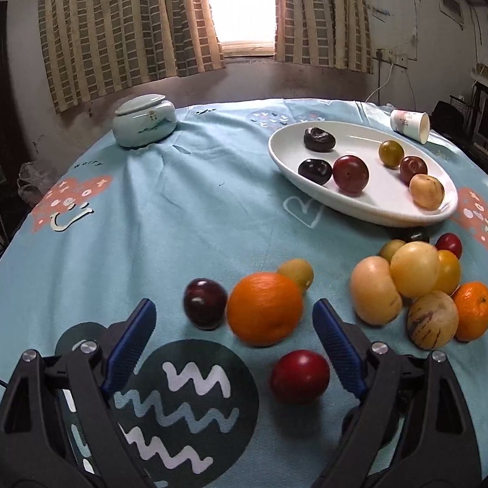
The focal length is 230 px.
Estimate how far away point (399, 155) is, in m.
0.242
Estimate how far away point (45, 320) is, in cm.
14.2
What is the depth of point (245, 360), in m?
0.126
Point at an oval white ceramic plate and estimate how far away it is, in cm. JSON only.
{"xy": [376, 214], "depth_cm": 16.1}
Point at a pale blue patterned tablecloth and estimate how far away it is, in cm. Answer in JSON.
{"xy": [158, 225], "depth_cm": 21.7}
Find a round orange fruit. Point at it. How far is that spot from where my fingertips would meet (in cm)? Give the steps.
Where the fingertips would meet: pixel (232, 298), depth ≈ 13.1 cm
Round orange fruit: pixel (264, 309), depth ≈ 11.7 cm
Ahead = object depth - fingertip depth = 11.7 - 13.1 = -1.4 cm
Right of the fingertips ≈ 1.7 cm
Down from the fingertips ≈ 0.3 cm
Straight-line distance = √(ahead² + right² + down²) = √((-1.4)² + 1.7² + 0.3²) = 2.2 cm
